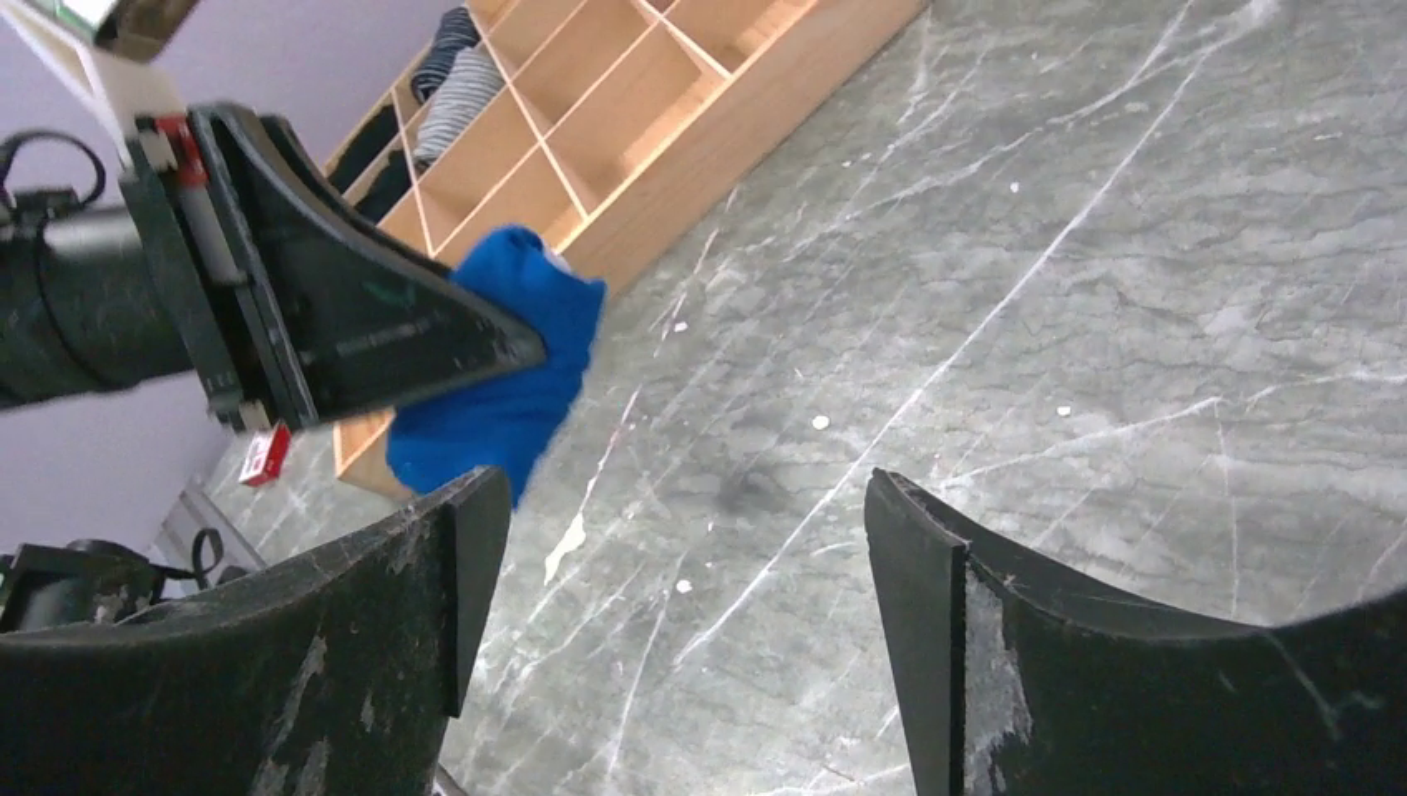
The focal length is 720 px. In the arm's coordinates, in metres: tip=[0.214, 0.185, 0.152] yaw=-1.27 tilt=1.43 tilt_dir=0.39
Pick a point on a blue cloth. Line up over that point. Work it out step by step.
Blue cloth: pixel (485, 427)
Spot straight below the gripper: (937, 622)
Error right in the image ≈ -0.113 m
Error up in the image ≈ 0.061 m
Image right, in the arm's axes = (cos(yaw), sin(yaw)) = (cos(-1.27), sin(-1.27)) = (0.296, -0.955)
Image up, in the arm's axes = (-sin(yaw), cos(yaw)) = (0.955, 0.296)
Move = error right * image right + error up * image up = -0.113 * (0.296, -0.955) + 0.061 * (0.955, 0.296) = (0.025, 0.126) m
Target = tip + move = (0.214, 0.185) + (0.025, 0.126) = (0.239, 0.311) m
Distance to move = sqrt(0.025^2 + 0.126^2) = 0.128 m
Lined up to begin with (within 0.02 m)? 0.128 >= 0.02, so no
